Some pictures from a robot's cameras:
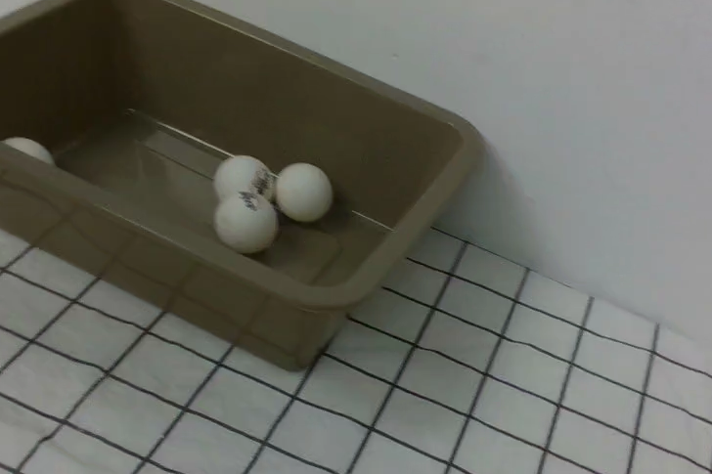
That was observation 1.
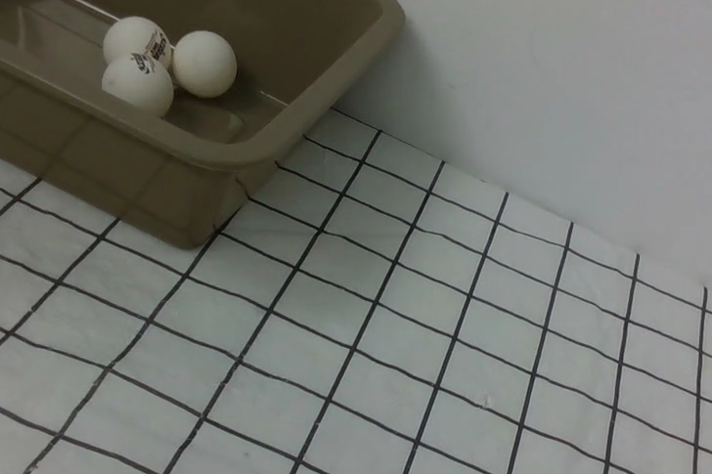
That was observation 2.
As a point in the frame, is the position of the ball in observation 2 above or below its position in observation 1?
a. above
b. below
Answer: a
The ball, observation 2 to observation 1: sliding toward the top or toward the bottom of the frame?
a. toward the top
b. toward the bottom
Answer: b
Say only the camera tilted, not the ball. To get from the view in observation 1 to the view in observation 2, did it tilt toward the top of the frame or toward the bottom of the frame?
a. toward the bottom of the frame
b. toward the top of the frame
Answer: a
